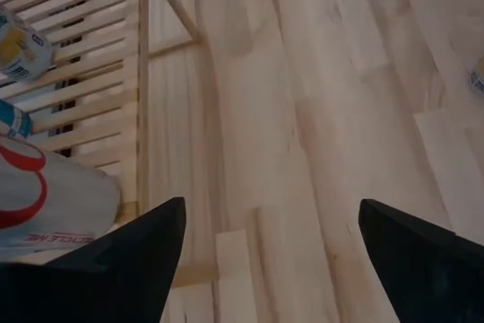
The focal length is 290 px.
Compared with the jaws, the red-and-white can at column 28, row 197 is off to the left.
